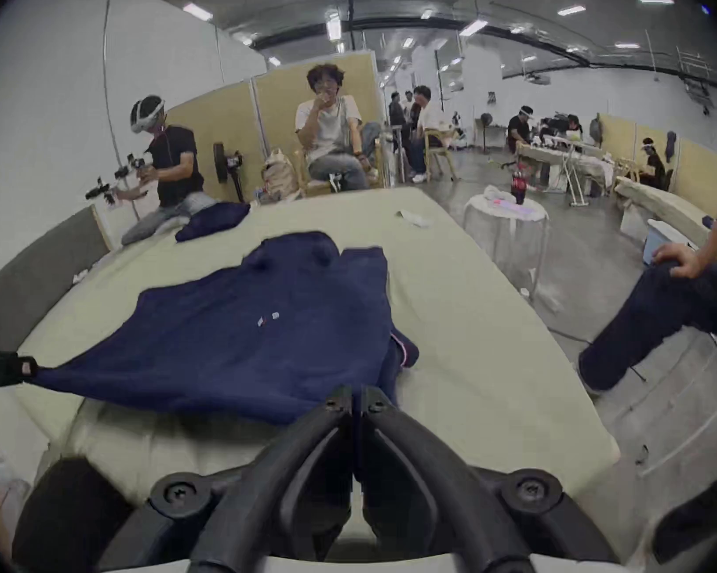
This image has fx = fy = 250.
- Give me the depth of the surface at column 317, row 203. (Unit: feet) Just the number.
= 3.3
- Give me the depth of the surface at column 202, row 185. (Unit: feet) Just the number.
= 4.5
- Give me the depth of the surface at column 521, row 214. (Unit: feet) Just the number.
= 2.5
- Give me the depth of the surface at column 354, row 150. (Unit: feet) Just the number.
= 4.5
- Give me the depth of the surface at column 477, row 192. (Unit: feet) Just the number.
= 8.3
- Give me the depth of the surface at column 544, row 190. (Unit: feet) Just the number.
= 8.3
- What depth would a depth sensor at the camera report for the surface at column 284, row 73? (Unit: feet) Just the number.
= 4.8
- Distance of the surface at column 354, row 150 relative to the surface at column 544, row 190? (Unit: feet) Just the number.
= 9.1
